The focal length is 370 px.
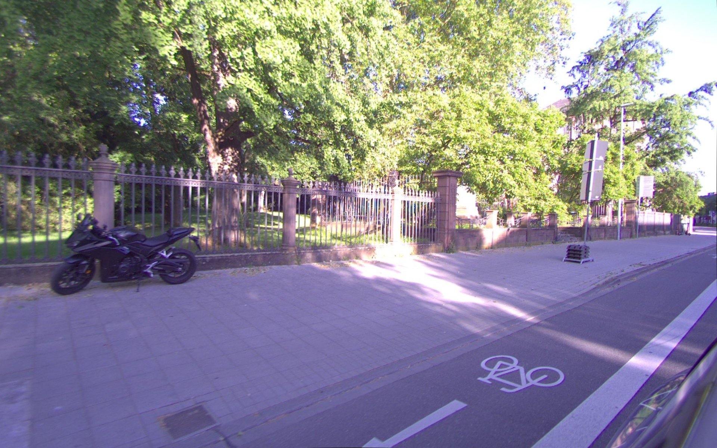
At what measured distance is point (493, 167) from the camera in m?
12.9

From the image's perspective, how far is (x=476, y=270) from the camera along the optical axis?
9357 mm

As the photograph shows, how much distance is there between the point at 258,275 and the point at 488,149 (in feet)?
31.1

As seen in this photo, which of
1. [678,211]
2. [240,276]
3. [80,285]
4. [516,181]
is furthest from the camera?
[678,211]

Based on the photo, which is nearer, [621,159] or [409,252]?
[409,252]

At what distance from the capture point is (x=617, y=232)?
24702mm

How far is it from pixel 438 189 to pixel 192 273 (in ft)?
28.6

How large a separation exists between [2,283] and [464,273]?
862 centimetres

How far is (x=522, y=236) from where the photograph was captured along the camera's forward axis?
53.1ft

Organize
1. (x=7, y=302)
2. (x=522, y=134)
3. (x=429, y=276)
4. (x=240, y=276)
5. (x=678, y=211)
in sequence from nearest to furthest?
(x=7, y=302)
(x=240, y=276)
(x=429, y=276)
(x=522, y=134)
(x=678, y=211)

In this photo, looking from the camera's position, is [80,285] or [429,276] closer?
[80,285]

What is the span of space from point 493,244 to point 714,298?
7677 mm

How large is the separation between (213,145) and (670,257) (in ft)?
52.9

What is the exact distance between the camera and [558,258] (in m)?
11.7

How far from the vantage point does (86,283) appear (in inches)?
222

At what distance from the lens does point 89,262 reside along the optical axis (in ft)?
17.3

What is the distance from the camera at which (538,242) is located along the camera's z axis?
17227 mm

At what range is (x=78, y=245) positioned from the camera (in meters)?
5.19

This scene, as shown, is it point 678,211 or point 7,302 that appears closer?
point 7,302

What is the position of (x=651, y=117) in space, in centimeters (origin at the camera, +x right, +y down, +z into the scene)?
(2321, -766, 2894)

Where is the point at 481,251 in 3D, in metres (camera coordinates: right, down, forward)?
(4.44, 1.05, 12.92)

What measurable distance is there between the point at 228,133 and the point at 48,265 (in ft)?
18.5

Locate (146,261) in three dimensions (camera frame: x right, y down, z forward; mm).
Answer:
(-3323, 643, 5944)
